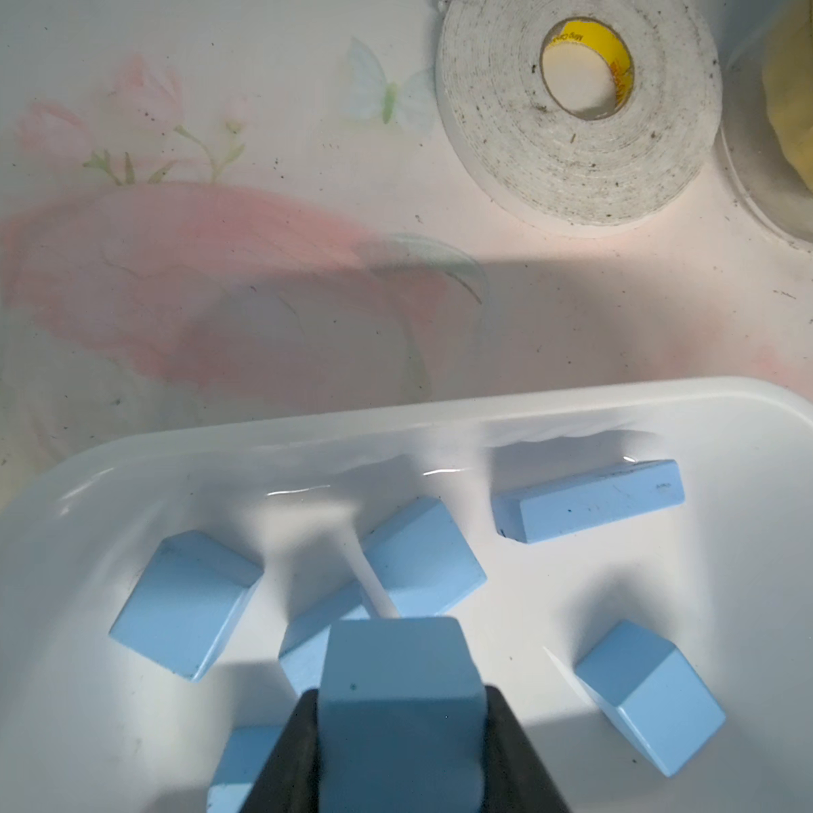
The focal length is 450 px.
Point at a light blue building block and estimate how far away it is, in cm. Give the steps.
Pixel: (652, 696)
Endpoints: (617, 728), (685, 660)
Size in pixels = sqrt((685 - 617)**2 + (728 - 660)**2) = 96 px
Actual size ~ 3.2 cm
Depth = focal length * actual size / size in pixels = 450 * 3.2 / 96 = 15.0 cm
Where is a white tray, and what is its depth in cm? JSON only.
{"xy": [760, 574], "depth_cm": 16.3}
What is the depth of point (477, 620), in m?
0.172
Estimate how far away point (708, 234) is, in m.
0.199
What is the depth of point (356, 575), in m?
0.165
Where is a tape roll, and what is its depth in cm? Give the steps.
Pixel: (584, 176)
Endpoints: (442, 118), (719, 118)
Size in pixels = 719 - 442 = 277 px
Actual size ~ 11.9 cm
Depth = focal length * actual size / size in pixels = 450 * 11.9 / 277 = 19.3 cm
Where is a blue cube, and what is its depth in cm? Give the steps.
Pixel: (543, 512)
Endpoints: (496, 523), (679, 478)
Size in pixels = sqrt((679 - 496)**2 + (523 - 478)**2) = 188 px
Actual size ~ 6.5 cm
Depth = focal length * actual size / size in pixels = 450 * 6.5 / 188 = 15.6 cm
